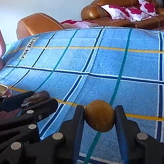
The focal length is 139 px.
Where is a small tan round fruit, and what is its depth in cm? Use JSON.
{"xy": [99, 118], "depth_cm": 10.5}
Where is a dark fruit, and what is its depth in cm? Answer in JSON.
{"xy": [35, 98], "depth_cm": 15.9}
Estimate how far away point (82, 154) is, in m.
0.148
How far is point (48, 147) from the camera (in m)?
0.065
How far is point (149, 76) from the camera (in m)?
0.246
